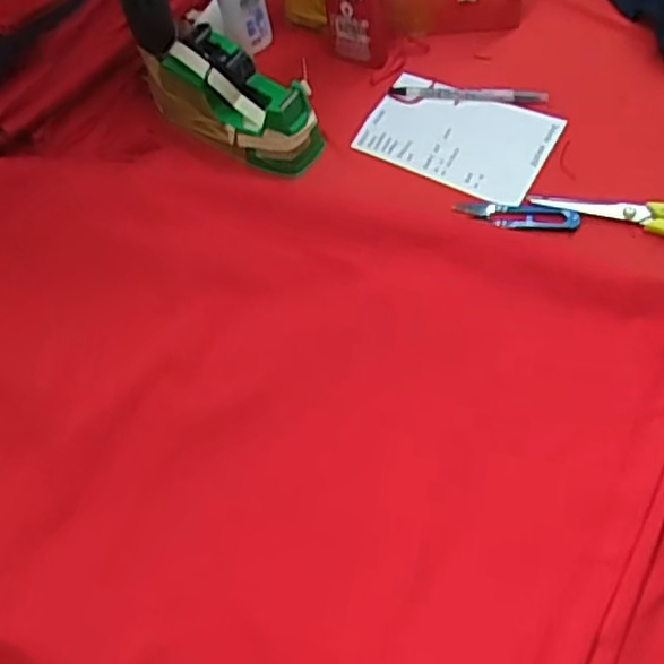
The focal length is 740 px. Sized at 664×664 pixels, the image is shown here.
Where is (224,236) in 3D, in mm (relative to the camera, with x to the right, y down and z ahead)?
(-87, -77, 598)

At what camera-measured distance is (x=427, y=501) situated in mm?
519

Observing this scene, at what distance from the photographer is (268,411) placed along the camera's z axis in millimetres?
558

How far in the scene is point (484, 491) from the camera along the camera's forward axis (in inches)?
20.28

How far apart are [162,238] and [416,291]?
21.0 cm

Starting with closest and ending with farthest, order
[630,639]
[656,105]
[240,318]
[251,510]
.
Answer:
[630,639]
[251,510]
[240,318]
[656,105]

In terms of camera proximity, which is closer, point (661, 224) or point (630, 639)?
point (630, 639)

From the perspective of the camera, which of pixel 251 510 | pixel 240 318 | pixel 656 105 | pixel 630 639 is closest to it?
pixel 630 639

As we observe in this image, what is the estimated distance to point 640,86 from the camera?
667 mm

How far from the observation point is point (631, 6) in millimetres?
691

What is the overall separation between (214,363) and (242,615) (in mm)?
187

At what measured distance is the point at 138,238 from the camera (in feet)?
1.96

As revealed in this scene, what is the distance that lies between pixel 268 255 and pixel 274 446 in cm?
15.3

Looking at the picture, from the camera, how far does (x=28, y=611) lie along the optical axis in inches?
18.68

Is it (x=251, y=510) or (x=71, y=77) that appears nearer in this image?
(x=251, y=510)

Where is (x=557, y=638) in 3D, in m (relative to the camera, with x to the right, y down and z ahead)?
(0.139, 0.189, 0.453)

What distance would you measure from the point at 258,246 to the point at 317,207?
0.06 m

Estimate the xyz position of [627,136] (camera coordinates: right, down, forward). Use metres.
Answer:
(0.266, -0.177, 0.662)

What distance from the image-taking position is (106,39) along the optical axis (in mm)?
676

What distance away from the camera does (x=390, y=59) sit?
0.74 m

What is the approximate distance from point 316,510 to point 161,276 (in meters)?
0.22

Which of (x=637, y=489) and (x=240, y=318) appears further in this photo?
(x=240, y=318)

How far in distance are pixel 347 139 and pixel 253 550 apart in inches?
15.46
